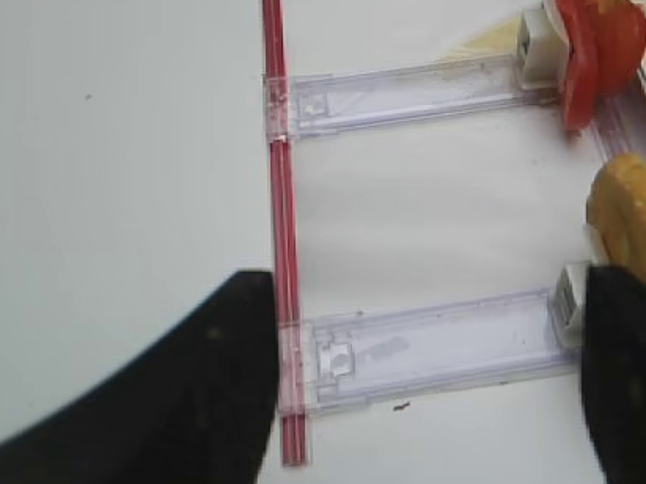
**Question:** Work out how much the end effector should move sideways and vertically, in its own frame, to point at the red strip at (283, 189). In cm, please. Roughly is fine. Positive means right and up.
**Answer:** [-6, -7]

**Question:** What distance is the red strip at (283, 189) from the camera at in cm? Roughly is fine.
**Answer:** 33

